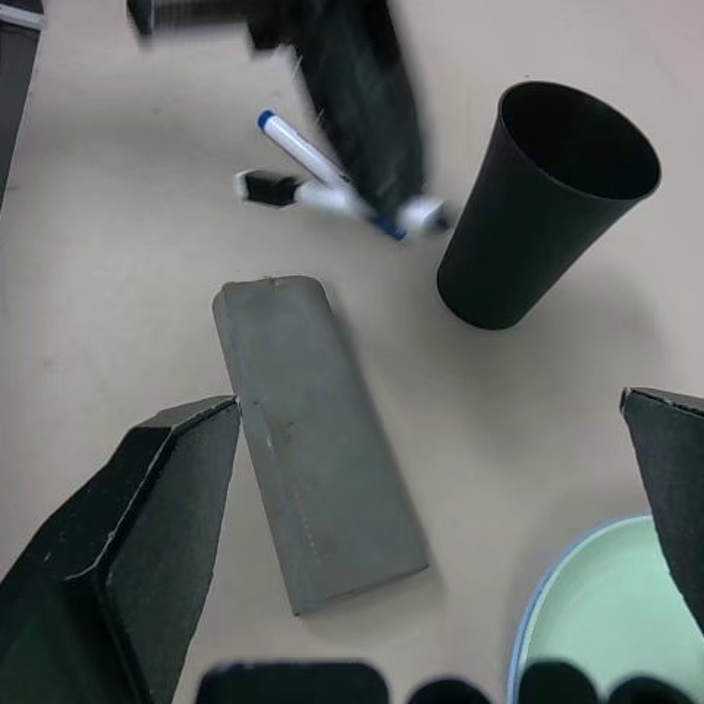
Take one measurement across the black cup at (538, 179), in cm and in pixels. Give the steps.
Actual size ≈ 12.1 cm
Opposite edges: (437, 277), (613, 109)
Size in the image = √((613 − 437)² + (277 − 109)²) = 243 px
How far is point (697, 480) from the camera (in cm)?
8.2
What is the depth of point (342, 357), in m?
0.278
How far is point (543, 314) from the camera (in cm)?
34.6
